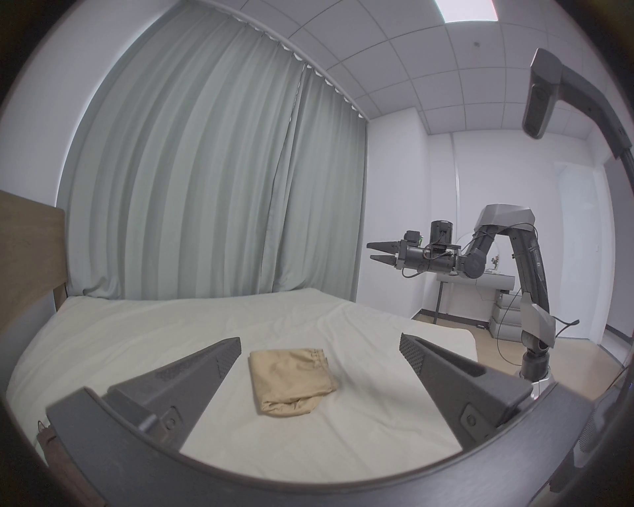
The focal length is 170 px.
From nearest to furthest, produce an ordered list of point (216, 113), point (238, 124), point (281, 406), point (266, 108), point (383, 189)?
1. point (281, 406)
2. point (216, 113)
3. point (238, 124)
4. point (266, 108)
5. point (383, 189)

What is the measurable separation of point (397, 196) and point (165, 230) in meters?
2.352

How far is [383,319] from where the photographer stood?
104.6cm

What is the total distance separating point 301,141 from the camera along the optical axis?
4.738 feet

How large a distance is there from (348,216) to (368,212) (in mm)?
380

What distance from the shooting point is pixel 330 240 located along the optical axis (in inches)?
74.60

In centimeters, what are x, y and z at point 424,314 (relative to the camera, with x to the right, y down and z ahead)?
(159.0, 88.9, 221.1)

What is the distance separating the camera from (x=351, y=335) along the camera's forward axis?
0.794 meters

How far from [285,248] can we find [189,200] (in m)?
0.849

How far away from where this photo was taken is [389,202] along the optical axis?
6.763ft

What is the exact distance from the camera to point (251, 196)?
122.2 centimetres

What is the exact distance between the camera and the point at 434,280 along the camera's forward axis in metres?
2.155

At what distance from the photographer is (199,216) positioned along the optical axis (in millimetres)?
966

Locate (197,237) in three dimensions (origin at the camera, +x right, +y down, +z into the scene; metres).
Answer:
(-0.777, -0.106, 0.975)

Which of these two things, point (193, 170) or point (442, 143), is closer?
point (193, 170)

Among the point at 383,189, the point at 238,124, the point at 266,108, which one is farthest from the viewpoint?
the point at 383,189

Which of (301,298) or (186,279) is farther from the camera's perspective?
(301,298)

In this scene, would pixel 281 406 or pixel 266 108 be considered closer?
pixel 281 406

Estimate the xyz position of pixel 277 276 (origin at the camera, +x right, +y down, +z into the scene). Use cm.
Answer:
(-35.1, 19.8, 151.9)

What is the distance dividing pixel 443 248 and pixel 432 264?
0.049 meters

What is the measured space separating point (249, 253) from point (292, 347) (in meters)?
0.876

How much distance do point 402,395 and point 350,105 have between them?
117.58 inches

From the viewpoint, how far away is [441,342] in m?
0.719
